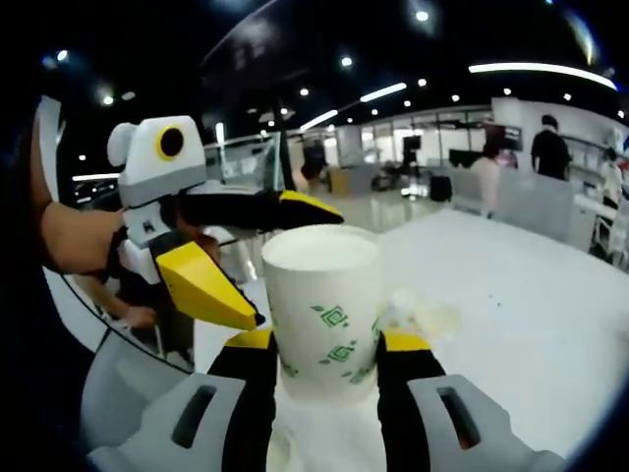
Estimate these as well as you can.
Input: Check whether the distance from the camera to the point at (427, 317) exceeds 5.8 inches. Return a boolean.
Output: true
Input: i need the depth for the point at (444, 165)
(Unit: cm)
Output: It's about 431.2 centimeters away.
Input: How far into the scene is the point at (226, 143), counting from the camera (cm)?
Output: Somewhere near 506.5 centimeters.
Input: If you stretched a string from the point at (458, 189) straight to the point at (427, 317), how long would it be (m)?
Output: It's about 2.000 meters.
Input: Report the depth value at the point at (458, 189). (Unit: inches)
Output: It's roughly 68.6 inches from the lens.
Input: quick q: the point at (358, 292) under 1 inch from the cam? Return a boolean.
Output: false
